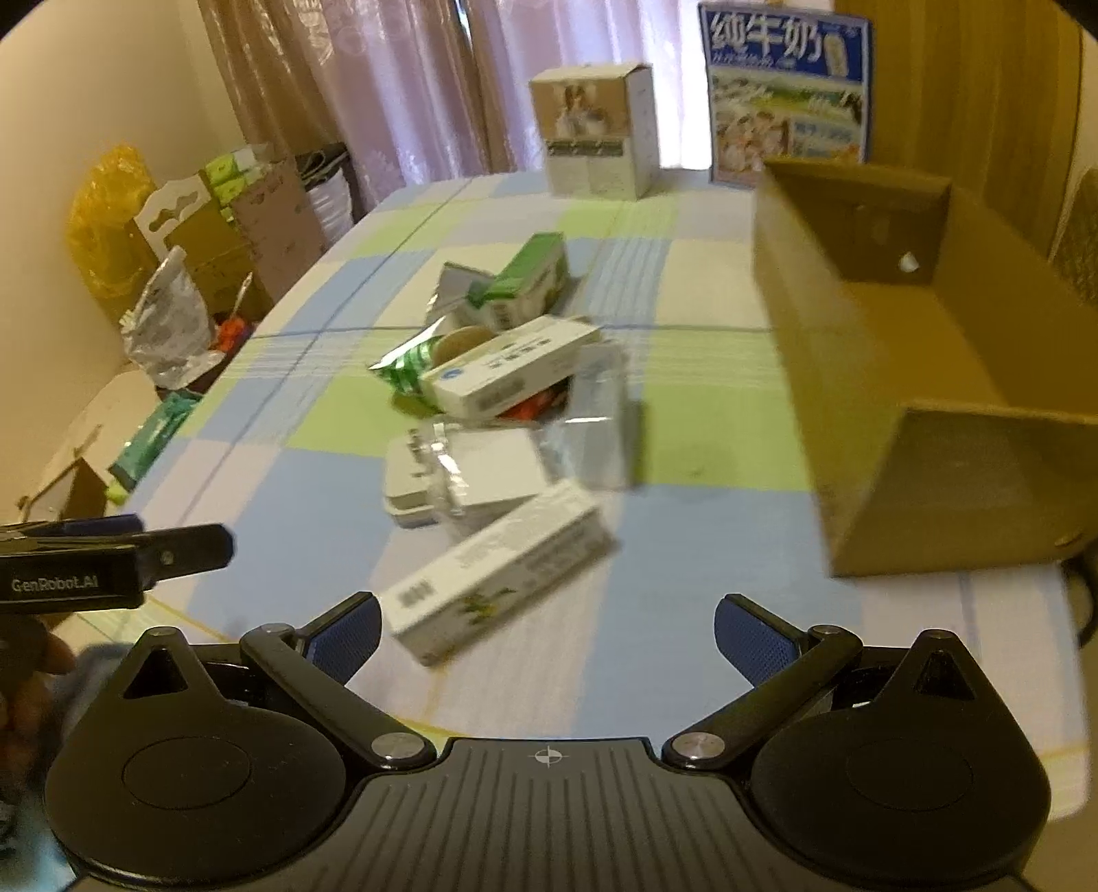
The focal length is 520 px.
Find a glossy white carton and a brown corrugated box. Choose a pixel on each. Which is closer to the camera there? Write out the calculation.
Glossy white carton: at (497, 573), depth: about 25.5 cm
Brown corrugated box: at (913, 480), depth: about 18.5 cm
Compare the depths: 18.5 < 25.5
Closer to the camera: brown corrugated box
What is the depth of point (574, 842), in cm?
4.3
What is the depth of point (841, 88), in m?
0.411
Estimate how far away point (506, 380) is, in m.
0.336
